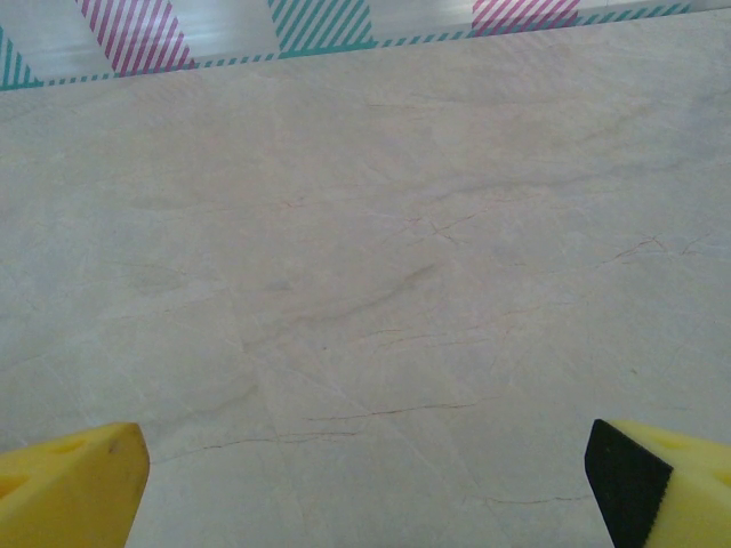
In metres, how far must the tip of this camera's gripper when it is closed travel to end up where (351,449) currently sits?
0.075

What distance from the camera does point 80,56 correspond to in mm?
437

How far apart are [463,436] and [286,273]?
0.112m

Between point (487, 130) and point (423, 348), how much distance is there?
0.159m

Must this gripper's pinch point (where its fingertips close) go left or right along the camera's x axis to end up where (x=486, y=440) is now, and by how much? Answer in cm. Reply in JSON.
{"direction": "right", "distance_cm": 4.3}

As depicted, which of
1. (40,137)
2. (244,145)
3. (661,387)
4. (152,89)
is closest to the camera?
(661,387)

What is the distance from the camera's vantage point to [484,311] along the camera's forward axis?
0.192 meters

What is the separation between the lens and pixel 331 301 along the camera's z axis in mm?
206

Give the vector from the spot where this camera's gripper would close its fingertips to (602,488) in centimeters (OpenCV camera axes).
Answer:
(4.7, 0.7, -0.4)

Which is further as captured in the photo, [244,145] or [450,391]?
[244,145]

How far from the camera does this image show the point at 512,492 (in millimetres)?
145

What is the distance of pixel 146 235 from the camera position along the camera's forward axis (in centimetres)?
25.7

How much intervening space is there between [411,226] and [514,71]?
0.560ft

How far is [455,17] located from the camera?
38.7 cm

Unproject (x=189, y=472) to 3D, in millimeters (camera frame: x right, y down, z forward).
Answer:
(-63, 73, 165)

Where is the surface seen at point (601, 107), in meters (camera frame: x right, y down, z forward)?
(0.149, -0.103, 0.274)

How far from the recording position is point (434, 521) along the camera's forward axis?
143 millimetres

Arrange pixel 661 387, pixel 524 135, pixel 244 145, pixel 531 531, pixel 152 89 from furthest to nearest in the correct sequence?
1. pixel 152 89
2. pixel 244 145
3. pixel 524 135
4. pixel 661 387
5. pixel 531 531

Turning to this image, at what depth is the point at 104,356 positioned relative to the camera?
0.672 ft

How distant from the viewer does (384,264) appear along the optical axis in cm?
21.7

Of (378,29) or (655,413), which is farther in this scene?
(378,29)

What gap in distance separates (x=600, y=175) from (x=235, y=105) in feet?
0.849

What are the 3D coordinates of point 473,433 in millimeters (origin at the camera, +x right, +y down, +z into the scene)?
(40, 56, 159)

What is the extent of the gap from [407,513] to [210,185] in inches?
8.59

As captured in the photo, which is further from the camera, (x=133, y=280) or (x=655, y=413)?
(x=133, y=280)

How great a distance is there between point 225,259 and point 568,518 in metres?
0.185

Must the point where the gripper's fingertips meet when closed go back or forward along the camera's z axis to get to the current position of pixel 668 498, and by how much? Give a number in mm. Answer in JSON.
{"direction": "back", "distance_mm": 23}
